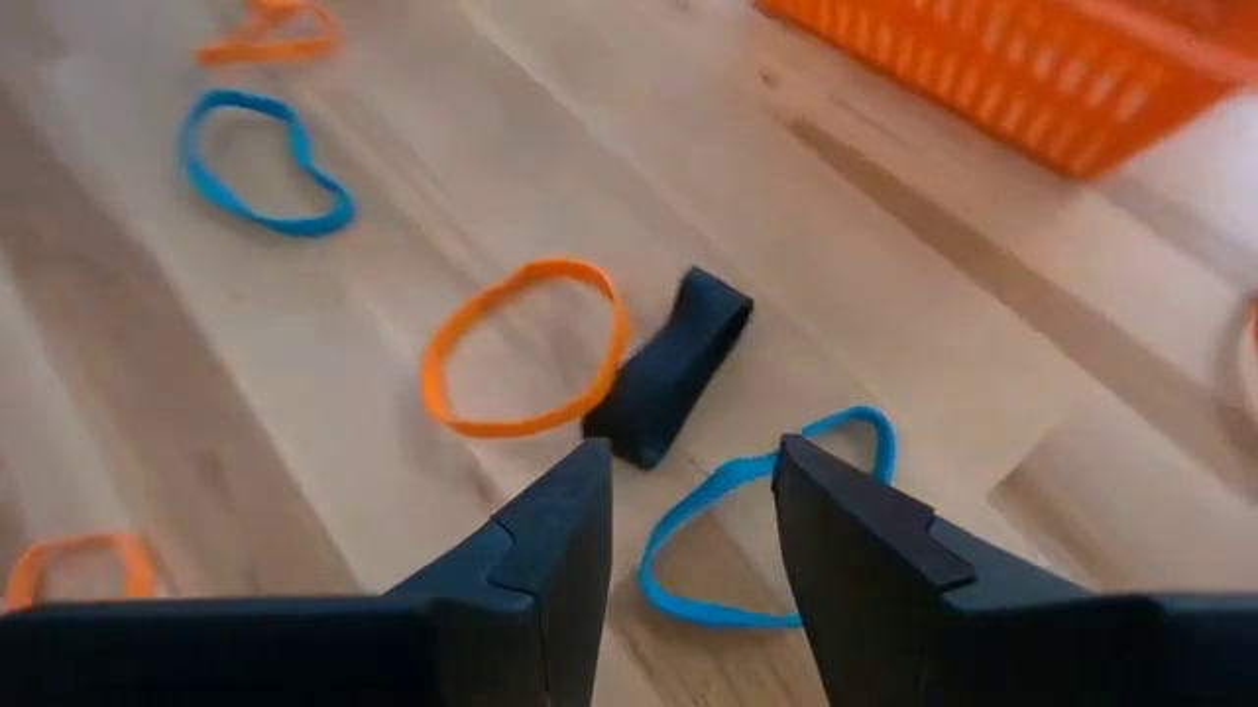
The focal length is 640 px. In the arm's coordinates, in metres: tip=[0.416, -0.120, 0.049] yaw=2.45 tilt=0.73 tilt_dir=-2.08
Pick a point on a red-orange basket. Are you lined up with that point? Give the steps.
Red-orange basket: at (1042, 69)
Where the gripper would land if it went straight down: (718, 505)
Error right in the picture ~ 0.079 m
Error up in the picture ~ 0.091 m
Picture right, in the arm's axes = (cos(yaw), sin(yaw)) = (cos(2.45), sin(2.45)) = (-0.770, 0.638)
Picture up, in the arm's axes = (-sin(yaw), cos(yaw)) = (-0.638, -0.770)
Move = error right * picture right + error up * picture up = 0.079 * (-0.770, 0.638) + 0.091 * (-0.638, -0.770) = (-0.119, -0.020) m
Target = tip + move = (0.416, -0.120) + (-0.119, -0.020) = (0.297, -0.140) m
Length of the move = sqrt((-0.119)**2 + (-0.020)**2) = 0.121 m
Lined up (within 0.02 m)? 0.121 >= 0.02, so no
